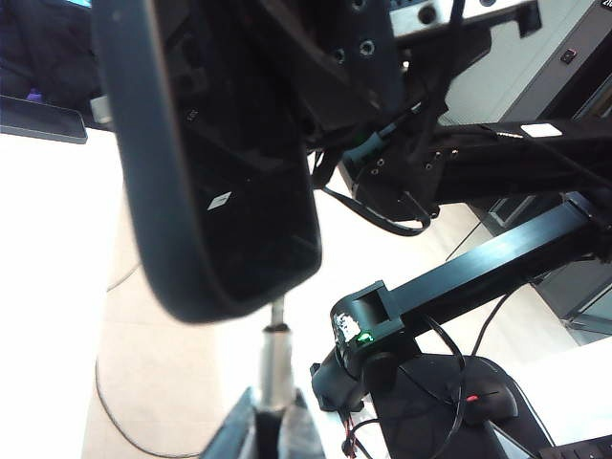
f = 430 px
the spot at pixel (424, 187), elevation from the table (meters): 0.29
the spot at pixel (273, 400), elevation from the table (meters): 0.31
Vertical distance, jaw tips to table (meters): 0.30
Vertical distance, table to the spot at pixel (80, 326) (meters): 0.00
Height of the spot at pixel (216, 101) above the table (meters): 0.35
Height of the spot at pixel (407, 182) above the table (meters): 0.28
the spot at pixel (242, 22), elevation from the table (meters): 0.36
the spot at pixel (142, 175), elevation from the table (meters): 0.35
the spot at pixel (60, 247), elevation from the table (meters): 0.00
